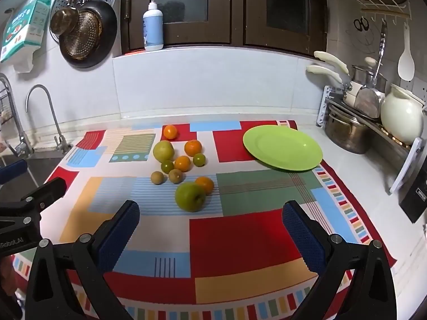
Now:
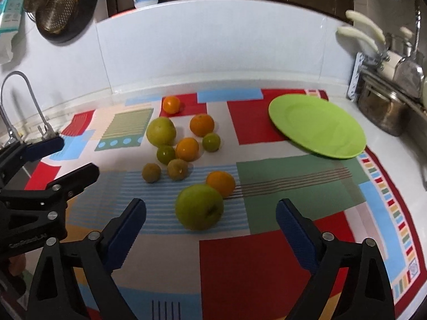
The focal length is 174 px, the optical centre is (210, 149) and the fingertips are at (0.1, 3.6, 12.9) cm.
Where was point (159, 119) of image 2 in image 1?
[162, 142]
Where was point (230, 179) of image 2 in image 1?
[211, 182]
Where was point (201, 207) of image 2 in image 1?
[191, 195]
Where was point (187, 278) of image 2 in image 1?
[180, 242]
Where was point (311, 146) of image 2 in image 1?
[273, 163]
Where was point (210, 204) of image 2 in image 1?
[197, 193]
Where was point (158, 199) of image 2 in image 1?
[161, 194]
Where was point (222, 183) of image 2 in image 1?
[205, 183]
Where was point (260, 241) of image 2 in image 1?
[230, 221]
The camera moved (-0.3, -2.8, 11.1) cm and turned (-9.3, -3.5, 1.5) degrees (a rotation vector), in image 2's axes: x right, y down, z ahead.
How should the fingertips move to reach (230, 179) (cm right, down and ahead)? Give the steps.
Match in image 1: (211, 182)
Lens distortion: small
Without the rotation = (211, 182) rotated by (9.3, 3.5, -1.5) degrees = (222, 153)
Disparity in y = 153 - 179 = -26 px
Pixels from centre = 153 - 149 = 4 px
Depth = (focal length · move down - pixels from centre · move ahead) / disparity = (174 · (-2.8) - 4 · 11.1) / (-26) = (-487.2 - 44.4) / (-26) = -531.6 / (-26) = 20.4 cm
Right of the camera = (x - centre x) · depth / focal length = (230 - 210) · 20.4 / 174 = 2.3 cm
Down from the camera = (y - centre y) · depth / focal length = (179 - 149) · 20.4 / 174 = 3.5 cm
Offset = (right, down, depth) - fingertips = (2.3, 3.5, 20.4) - (0.1, 3.6, 12.9) = (2.2, -0.1, 7.5) cm
Between the fingers? no
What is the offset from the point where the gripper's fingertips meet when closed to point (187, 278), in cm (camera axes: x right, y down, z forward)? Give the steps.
Match in image 1: (180, 242)
Lens distortion: too large to triangulate
Depth ≈ 13.5 cm
Right of the camera ≈ -2.3 cm
Down from the camera ≈ 12.7 cm
Offset = (right, down, depth) - fingertips = (-2.3, 12.7, 13.5) - (0.1, 3.6, 12.9) = (-2.4, 9.1, 0.6) cm
Between the fingers? no
